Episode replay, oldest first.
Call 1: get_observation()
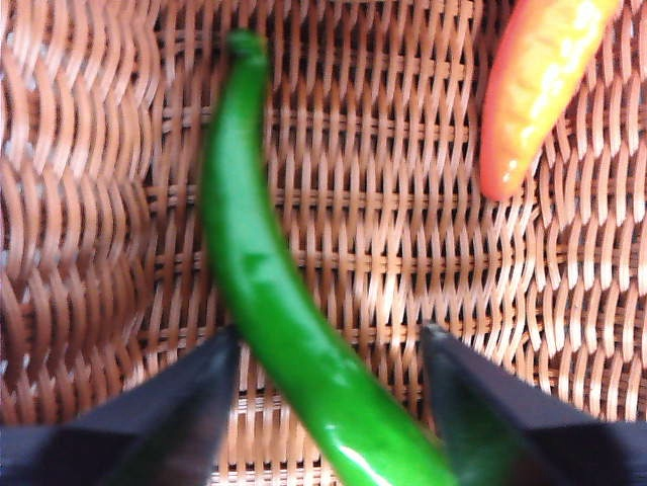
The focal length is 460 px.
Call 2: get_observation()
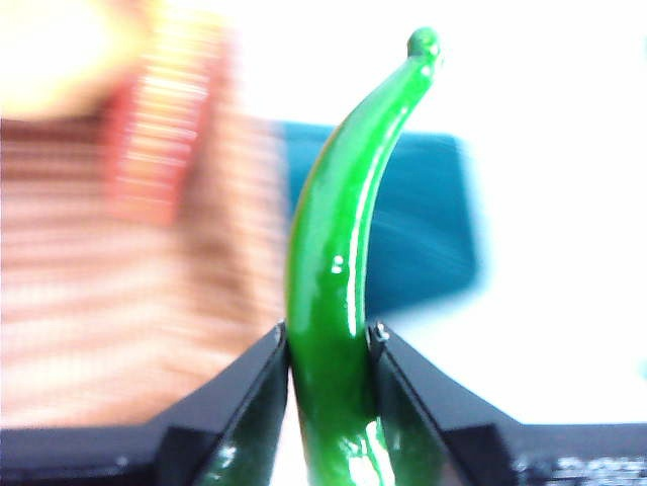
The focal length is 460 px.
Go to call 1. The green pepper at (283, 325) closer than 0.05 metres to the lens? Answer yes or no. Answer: No.
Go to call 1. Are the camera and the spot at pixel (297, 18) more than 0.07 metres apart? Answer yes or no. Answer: Yes.
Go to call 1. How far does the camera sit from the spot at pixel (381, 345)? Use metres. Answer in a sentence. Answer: In camera coordinates, the spot at pixel (381, 345) has a depth of 0.155 metres.
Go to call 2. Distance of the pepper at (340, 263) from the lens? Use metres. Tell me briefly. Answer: The pepper at (340, 263) sits 0.132 metres from the camera.
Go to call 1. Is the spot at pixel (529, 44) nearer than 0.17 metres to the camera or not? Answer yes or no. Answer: Yes.
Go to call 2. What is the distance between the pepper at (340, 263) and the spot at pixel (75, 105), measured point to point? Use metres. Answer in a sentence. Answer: The 3D distance between the pepper at (340, 263) and the spot at pixel (75, 105) comes to 0.200 metres.
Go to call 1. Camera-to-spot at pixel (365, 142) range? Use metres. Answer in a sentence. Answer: The distance between the lens and the spot at pixel (365, 142) is 0.152 metres.
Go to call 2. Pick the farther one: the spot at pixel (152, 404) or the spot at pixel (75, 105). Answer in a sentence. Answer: Between the spot at pixel (75, 105) and the spot at pixel (152, 404), the one that lies farther from the camera is the spot at pixel (75, 105).
